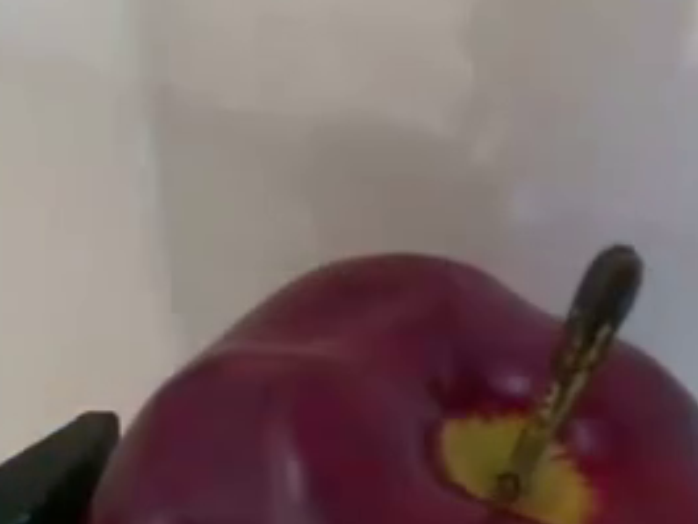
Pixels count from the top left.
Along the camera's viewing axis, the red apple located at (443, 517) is 0.066 meters out.
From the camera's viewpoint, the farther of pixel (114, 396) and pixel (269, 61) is pixel (114, 396).
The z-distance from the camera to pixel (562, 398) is 0.076 meters.
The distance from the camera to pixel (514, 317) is 0.087 meters.
